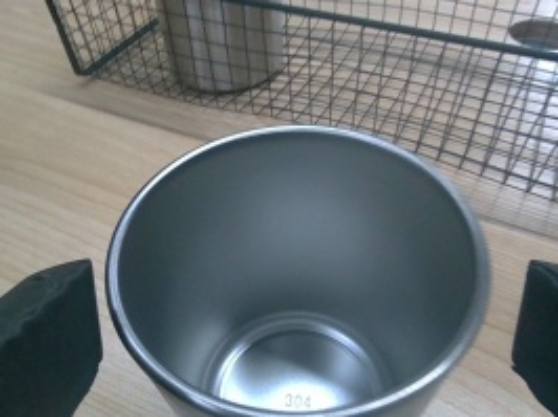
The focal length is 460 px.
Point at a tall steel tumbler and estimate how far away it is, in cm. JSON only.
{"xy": [225, 36], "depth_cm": 29.6}
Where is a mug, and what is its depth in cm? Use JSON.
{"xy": [298, 258], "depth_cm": 16.8}
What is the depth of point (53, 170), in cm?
28.8
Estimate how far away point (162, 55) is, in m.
0.370
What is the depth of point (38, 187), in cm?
27.9
